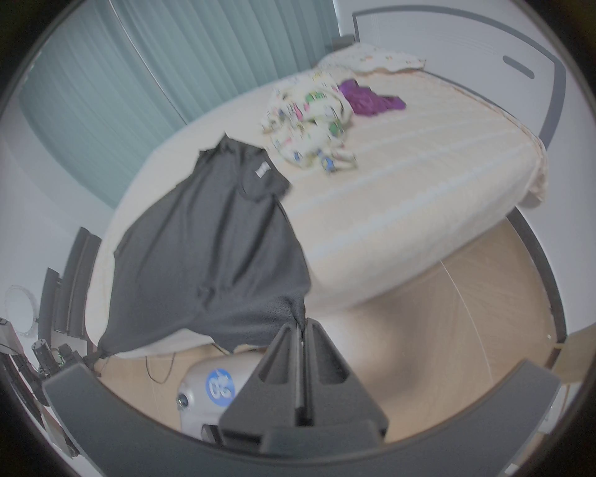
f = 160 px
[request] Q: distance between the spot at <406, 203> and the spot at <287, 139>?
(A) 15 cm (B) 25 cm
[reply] B
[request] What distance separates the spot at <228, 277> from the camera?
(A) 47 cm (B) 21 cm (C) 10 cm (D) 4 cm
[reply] B
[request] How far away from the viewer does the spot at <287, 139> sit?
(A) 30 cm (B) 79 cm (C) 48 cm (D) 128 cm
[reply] A
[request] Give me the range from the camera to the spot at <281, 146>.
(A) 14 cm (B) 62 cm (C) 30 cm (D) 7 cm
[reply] C
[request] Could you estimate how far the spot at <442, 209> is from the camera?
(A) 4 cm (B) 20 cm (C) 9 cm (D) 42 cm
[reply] B
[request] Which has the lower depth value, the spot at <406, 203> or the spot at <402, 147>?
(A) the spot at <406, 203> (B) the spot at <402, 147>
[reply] A
